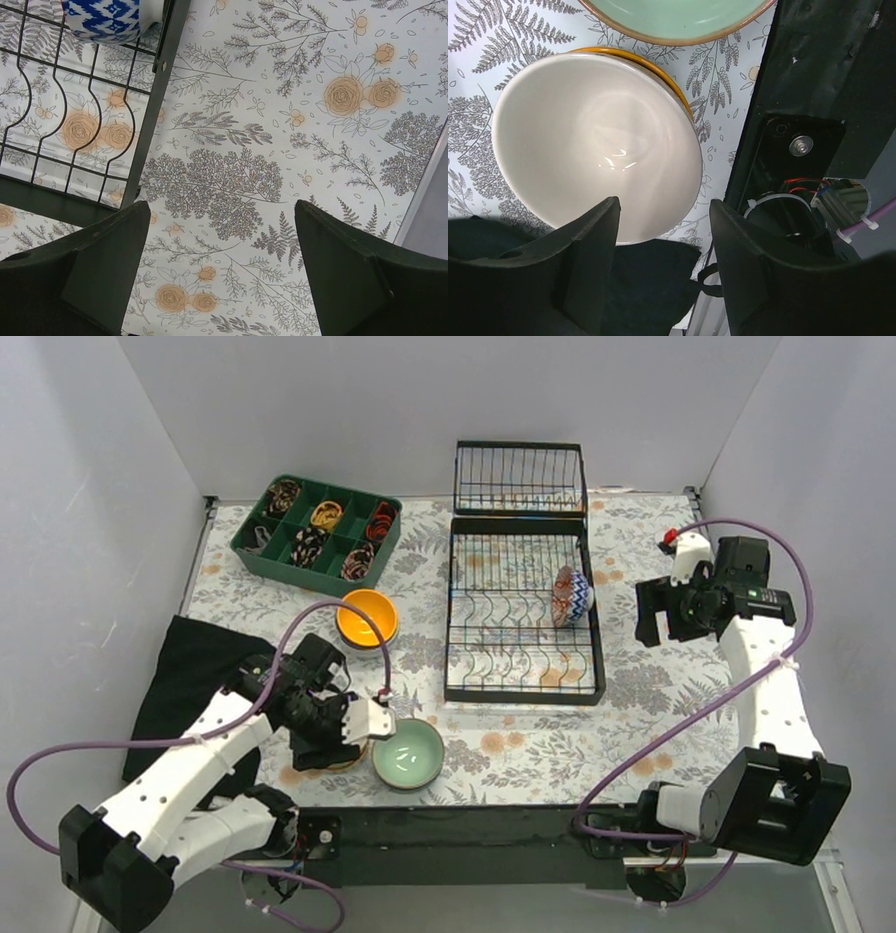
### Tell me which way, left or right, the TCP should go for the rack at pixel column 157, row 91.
I'm going with left.

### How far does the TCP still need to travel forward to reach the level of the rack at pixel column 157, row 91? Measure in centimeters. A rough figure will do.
It's 12 centimetres.

